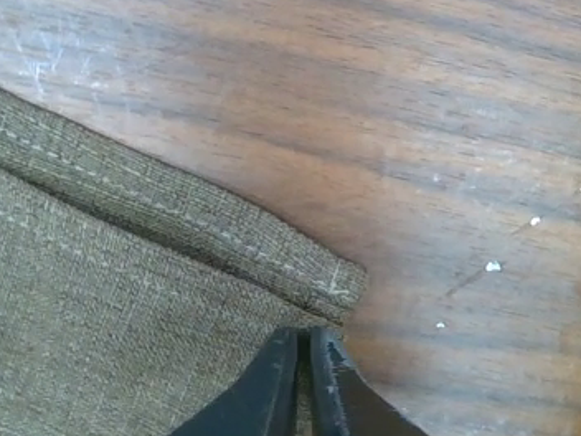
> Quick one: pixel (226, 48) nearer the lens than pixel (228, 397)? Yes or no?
no
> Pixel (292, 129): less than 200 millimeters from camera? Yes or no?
yes
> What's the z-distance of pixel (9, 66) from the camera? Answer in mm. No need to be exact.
146
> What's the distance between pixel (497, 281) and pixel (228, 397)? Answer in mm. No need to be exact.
77
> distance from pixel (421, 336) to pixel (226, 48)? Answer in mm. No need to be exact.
79
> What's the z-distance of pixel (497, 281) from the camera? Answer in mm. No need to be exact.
150
